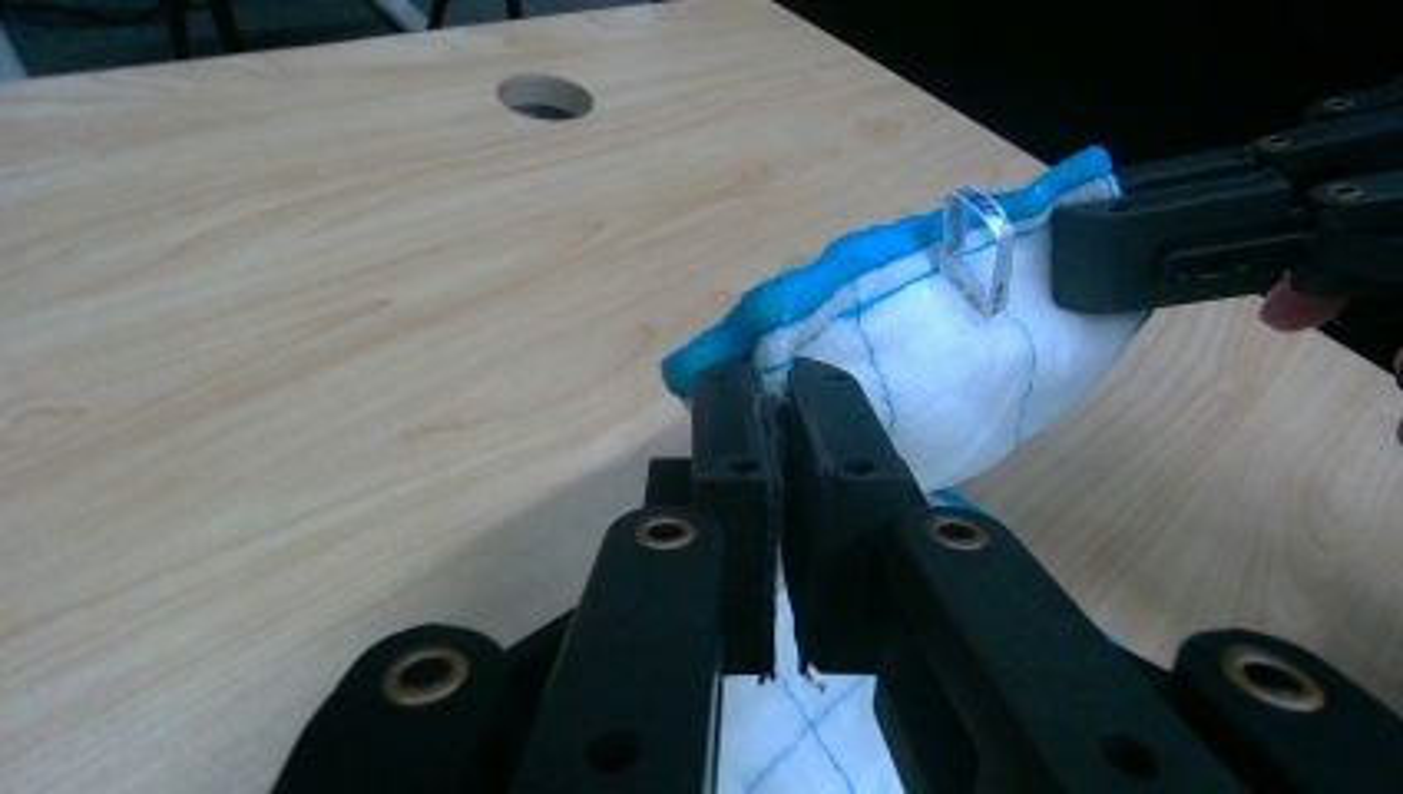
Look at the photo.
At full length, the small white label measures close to 2.0 centimetres.
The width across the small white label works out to 1.1 centimetres.
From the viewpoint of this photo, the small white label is 12.7 centimetres away.
